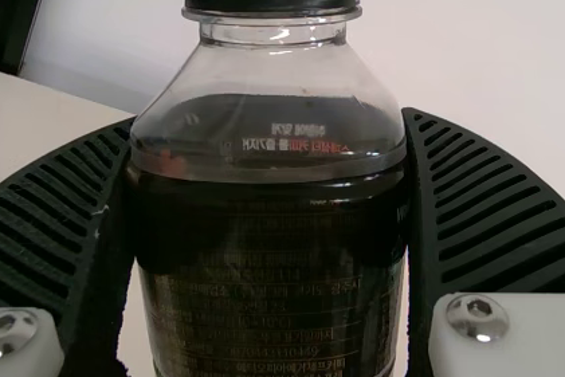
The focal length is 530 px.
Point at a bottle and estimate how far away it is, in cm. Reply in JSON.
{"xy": [271, 309], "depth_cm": 9.9}
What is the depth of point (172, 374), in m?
0.111
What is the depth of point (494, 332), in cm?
6.6
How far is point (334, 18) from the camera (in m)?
0.105
